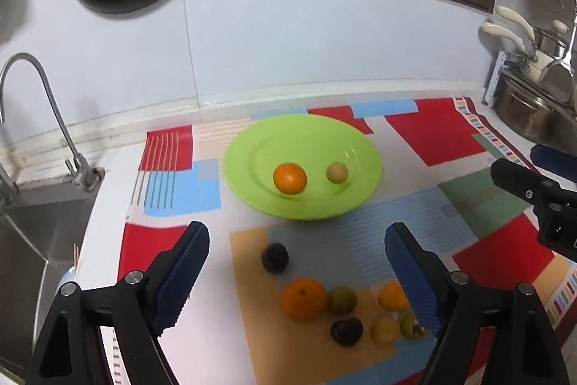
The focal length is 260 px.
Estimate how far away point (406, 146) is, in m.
0.41
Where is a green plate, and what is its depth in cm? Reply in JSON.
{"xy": [312, 142], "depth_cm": 40.4}
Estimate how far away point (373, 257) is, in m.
0.26
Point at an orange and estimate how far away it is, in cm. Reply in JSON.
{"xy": [303, 296], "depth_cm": 19.2}
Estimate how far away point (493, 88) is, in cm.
53.2
